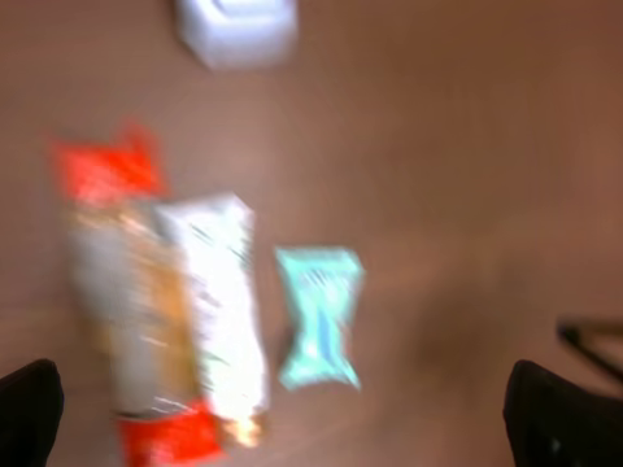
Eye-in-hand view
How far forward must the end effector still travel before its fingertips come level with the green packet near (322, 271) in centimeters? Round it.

~28 centimetres

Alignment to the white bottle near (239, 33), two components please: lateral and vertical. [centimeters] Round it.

left 4 centimetres / up 7 centimetres

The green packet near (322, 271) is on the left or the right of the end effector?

right

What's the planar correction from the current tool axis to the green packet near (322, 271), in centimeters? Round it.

right 4 centimetres / down 14 centimetres

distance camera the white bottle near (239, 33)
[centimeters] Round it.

~40 centimetres

